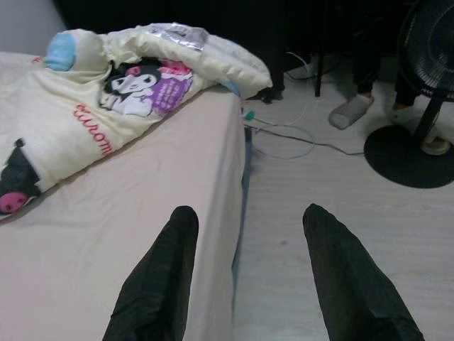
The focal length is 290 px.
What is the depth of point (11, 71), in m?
0.840
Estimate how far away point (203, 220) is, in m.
0.495
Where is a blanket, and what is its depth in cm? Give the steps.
Pixel: (81, 102)
Endpoints: (77, 30), (131, 140)
Size in pixels = √((131 - 77)² + (140 - 30)²) = 123 px
True size ≈ 26.2 cm
Distance = focal length × true size / size in pixels = 290 × 26.2 / 123 = 61.8 cm
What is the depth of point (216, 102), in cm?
71.2
